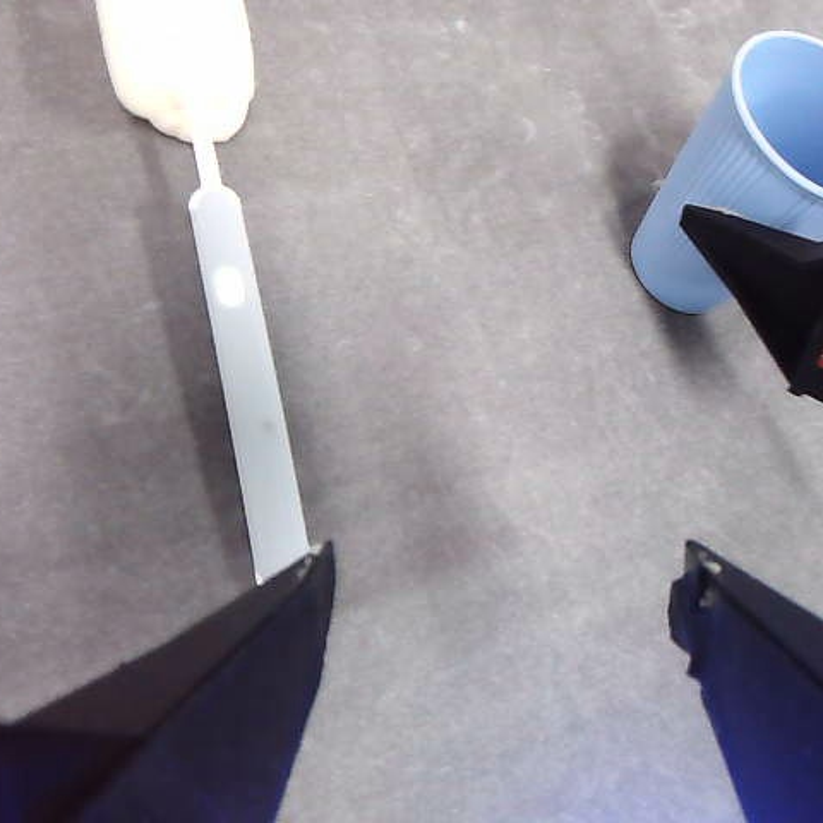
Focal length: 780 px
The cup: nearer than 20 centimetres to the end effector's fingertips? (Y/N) N.
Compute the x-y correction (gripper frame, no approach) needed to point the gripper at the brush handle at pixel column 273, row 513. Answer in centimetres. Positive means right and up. [-8.2, -5.5]
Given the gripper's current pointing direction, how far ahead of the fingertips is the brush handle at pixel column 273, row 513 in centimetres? 13.3
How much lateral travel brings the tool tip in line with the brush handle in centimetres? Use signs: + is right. -8.2
